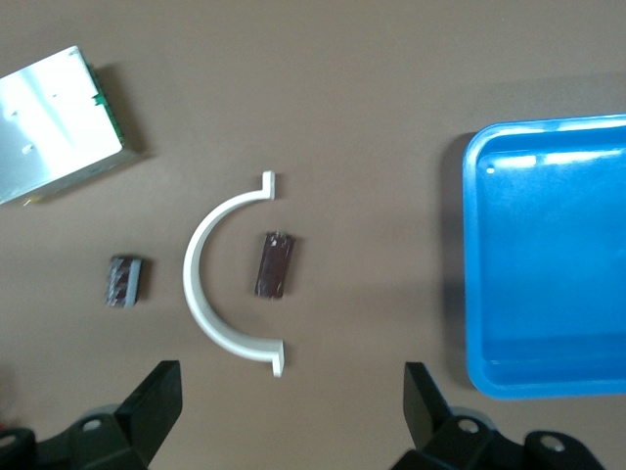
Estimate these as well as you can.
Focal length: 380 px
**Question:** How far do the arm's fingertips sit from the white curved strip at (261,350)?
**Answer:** 22.5 centimeters away.

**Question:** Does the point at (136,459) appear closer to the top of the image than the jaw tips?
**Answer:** Nope.

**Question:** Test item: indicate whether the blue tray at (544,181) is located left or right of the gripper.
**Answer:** right

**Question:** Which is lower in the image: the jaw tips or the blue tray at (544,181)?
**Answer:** The jaw tips are lower in the image.

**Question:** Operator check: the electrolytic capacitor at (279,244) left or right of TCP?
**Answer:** I'm going with left.

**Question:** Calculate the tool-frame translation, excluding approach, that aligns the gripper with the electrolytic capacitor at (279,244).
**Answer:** It's 2.5 centimeters left and 4.0 centimeters up.

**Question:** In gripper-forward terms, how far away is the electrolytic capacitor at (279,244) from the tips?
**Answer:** It's 20.5 centimeters.

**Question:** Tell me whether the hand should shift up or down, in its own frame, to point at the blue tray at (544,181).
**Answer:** Move up.

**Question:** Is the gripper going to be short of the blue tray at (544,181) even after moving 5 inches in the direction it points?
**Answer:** Yep.

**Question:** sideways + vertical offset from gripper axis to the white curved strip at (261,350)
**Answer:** Move 4.5 centimeters left and 6.8 centimeters down.

